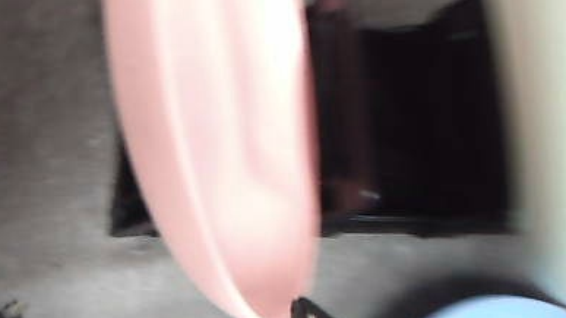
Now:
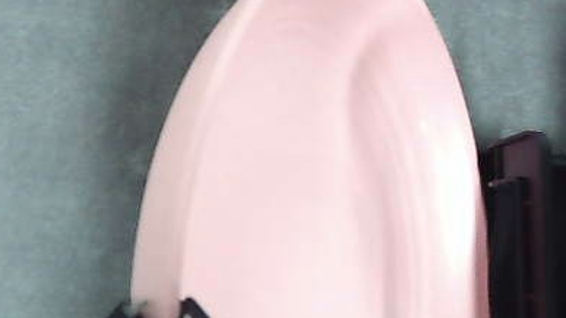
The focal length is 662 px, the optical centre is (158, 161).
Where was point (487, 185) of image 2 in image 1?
[306, 33]
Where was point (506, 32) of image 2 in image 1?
out of view
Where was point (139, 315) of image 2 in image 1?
on the gripper
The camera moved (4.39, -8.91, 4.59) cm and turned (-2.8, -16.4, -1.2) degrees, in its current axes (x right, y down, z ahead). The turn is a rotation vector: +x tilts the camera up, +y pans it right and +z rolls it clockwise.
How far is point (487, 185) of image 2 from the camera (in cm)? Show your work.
Match in image 1: (306, 33)
Lens distortion: small
Without the rotation = (306, 33) rotated by (2.8, 16.4, 1.2) degrees = (532, -13)
Shift in y = -13 - 185 = -198 px
Pixels from centre = -13 - 161 = -174 px
Depth = (focal length * move down - pixels from centre * move ahead) / shift = (662 * (-8.91) - (-174) * 4.59) / (-198) = (-5898.42 - (-798.66)) / (-198) = -5099.76 / (-198) = 25.8 cm
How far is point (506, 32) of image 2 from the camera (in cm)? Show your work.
Match in image 1: out of view, so can't triangulate
Depth by eye ~ 30.1 cm
